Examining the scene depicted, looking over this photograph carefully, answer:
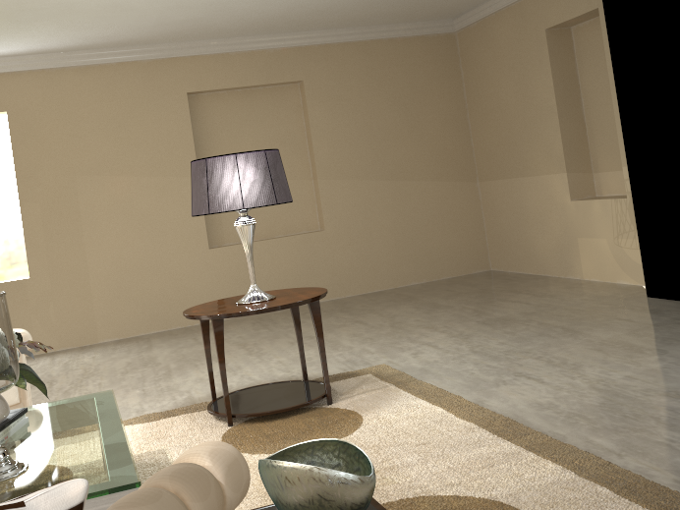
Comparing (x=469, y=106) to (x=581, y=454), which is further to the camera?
(x=469, y=106)

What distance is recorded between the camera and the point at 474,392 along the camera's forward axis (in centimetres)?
389

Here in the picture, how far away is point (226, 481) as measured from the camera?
5.07 ft

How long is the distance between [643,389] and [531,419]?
1.72ft

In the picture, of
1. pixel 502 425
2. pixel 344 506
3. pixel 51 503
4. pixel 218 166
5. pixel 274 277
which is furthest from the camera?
pixel 274 277

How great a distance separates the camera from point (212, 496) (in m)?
1.48

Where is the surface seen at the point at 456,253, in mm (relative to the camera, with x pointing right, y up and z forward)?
(1071, 22, 8046)

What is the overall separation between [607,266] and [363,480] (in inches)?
186

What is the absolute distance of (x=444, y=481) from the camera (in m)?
2.81

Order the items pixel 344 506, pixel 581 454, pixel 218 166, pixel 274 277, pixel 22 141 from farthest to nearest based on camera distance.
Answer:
pixel 274 277 > pixel 22 141 > pixel 218 166 > pixel 581 454 > pixel 344 506

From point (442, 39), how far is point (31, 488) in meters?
5.06

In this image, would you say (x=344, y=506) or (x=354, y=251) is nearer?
(x=344, y=506)

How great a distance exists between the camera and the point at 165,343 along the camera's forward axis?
21.6 ft

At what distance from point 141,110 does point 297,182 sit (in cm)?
150

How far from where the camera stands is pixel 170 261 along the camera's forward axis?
23.8ft

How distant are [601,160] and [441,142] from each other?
1.75m

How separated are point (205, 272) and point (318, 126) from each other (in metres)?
1.61

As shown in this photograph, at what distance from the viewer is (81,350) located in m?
6.86

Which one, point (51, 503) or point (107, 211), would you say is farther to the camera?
point (107, 211)

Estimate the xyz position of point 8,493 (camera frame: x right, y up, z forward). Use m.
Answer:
(-2.20, -1.57, 5.92)

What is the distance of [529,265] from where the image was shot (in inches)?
294

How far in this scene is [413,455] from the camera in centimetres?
311

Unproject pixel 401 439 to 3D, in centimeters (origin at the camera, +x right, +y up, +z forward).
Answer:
(23, -68, 332)
